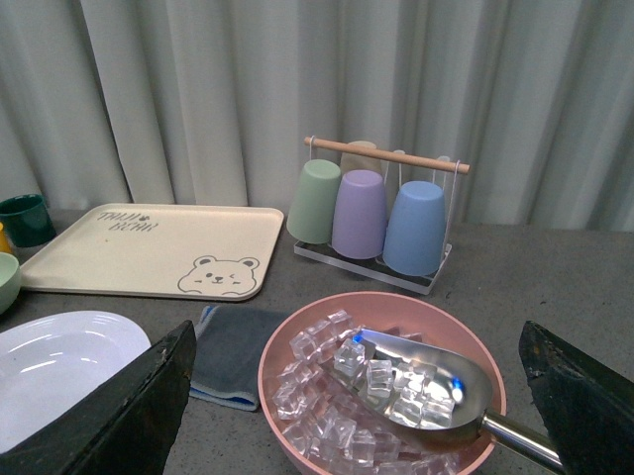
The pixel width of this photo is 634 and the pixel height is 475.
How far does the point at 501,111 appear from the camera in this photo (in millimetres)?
685

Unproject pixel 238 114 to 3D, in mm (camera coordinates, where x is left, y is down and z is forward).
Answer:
(142, -229, 705)

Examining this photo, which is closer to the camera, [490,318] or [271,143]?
[490,318]

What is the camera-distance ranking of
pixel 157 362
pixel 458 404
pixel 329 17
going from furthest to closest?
pixel 329 17, pixel 458 404, pixel 157 362

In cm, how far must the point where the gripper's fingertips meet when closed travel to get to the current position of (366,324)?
31.8

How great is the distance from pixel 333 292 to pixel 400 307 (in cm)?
18.7

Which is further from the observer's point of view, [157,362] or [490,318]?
[490,318]

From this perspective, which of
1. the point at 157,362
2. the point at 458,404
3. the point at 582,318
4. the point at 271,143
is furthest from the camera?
the point at 271,143

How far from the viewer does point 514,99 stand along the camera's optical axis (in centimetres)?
66.5

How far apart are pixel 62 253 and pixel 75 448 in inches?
27.92

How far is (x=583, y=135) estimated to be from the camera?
0.679m

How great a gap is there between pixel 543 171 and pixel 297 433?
66.3 cm

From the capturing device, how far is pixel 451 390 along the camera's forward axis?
0.311 meters

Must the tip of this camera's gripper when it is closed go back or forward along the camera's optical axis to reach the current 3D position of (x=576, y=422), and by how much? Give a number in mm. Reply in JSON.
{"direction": "back", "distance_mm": 19}

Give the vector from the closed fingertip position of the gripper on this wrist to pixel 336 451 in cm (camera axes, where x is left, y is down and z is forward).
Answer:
(-0.7, 14.0, 20.4)

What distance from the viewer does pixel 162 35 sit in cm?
63.4

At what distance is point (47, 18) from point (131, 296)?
0.455 metres

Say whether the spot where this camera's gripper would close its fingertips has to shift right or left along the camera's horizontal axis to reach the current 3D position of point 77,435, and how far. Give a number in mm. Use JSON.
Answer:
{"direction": "left", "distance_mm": 46}

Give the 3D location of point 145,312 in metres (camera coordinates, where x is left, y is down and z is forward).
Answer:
(0.238, 0.097, 0.542)

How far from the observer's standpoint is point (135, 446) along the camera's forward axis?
0.073 metres

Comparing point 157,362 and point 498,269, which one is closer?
point 157,362

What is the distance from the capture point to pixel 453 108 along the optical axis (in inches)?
25.88

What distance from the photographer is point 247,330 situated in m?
0.485

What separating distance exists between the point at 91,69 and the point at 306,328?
601mm

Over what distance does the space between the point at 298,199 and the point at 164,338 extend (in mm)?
491

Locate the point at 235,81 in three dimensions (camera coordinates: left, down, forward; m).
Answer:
(0.140, -0.275, 0.671)

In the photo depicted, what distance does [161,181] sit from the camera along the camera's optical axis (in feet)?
2.543
